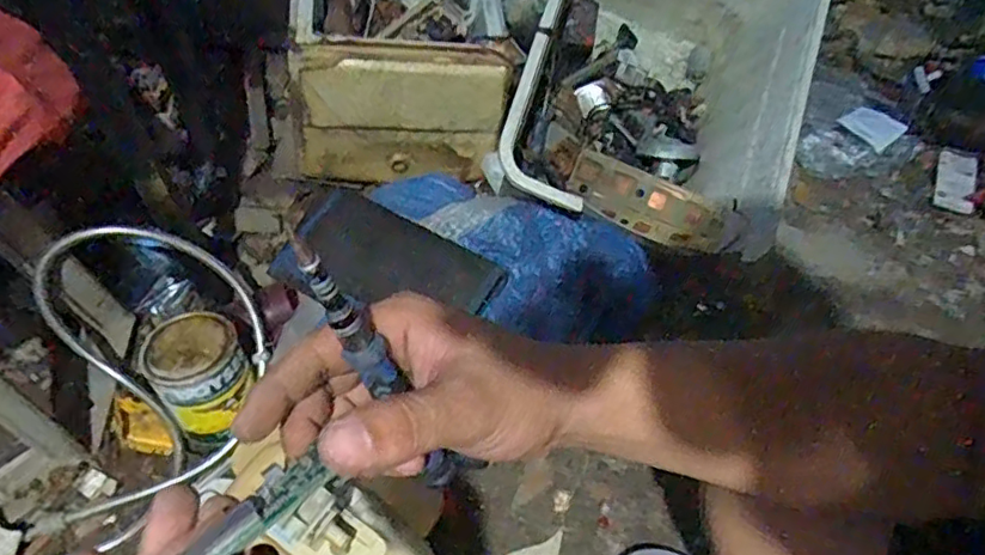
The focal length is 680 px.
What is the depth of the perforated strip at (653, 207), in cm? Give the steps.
Opposite edges: (571, 172), (732, 240)
Actual span ≈ 21.9 cm
Span in pixels = √((732 − 571)² + (240 − 172)²) = 175 px
Distance = focal length × actual span / span in pixels = 680 × 21.9 / 175 = 85.1 cm
